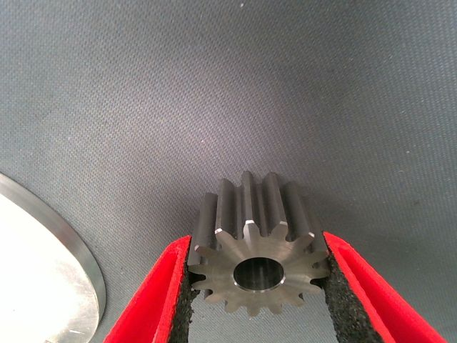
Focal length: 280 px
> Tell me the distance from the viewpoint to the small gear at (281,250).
7.5 cm
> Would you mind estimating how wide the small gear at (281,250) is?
4.0 cm
